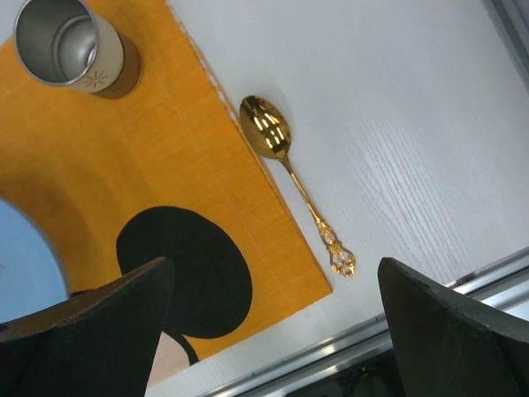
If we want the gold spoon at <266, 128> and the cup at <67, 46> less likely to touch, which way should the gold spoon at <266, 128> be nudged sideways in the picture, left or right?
right
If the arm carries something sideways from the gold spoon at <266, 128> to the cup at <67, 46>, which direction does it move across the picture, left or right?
left
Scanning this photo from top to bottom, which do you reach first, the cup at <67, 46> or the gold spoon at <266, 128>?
the cup
